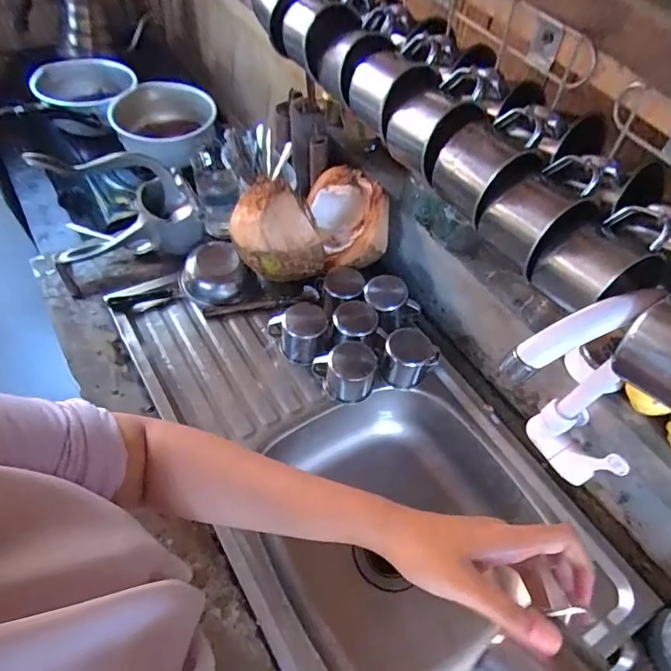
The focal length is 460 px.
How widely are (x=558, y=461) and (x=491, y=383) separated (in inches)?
7.00

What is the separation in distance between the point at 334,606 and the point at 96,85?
1.159 meters

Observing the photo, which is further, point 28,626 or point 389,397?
point 389,397

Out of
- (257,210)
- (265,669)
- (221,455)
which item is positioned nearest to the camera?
(221,455)

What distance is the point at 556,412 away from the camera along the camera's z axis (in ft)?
1.655

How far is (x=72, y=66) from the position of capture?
3.579 feet

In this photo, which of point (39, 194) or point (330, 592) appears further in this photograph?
point (39, 194)

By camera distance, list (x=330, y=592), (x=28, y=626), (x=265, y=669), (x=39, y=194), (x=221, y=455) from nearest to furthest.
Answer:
(x=28, y=626)
(x=221, y=455)
(x=265, y=669)
(x=330, y=592)
(x=39, y=194)

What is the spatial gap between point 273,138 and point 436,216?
1.224 ft

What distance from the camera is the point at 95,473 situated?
308mm

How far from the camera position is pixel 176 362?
68.4cm

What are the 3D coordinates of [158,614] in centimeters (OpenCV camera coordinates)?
(-9.9, 15.7, 23.9)

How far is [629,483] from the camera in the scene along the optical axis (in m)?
0.531

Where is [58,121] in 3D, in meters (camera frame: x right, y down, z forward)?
(-0.539, -0.406, 0.948)

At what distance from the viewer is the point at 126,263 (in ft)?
2.643

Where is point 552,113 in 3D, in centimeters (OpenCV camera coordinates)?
(16.7, -16.8, 37.6)

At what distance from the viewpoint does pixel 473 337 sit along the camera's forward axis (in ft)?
2.289

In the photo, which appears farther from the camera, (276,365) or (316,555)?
(276,365)

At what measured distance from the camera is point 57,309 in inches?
28.80

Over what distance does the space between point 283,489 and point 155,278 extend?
1.867 feet

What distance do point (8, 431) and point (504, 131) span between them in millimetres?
428

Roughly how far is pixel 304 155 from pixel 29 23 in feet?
3.214

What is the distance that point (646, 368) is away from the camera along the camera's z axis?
0.299m
